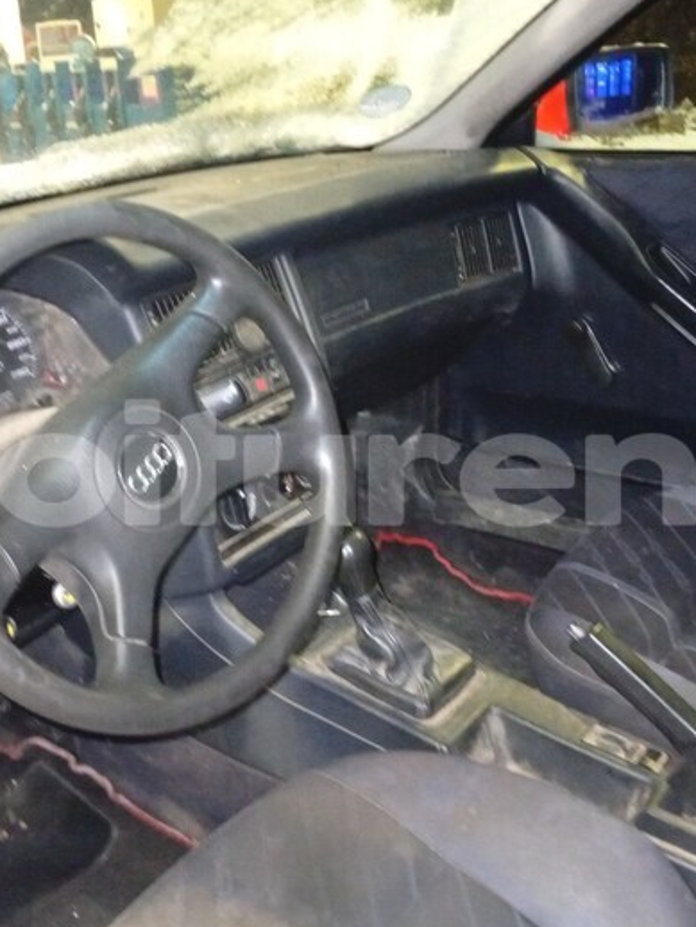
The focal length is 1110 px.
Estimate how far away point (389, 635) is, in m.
1.18
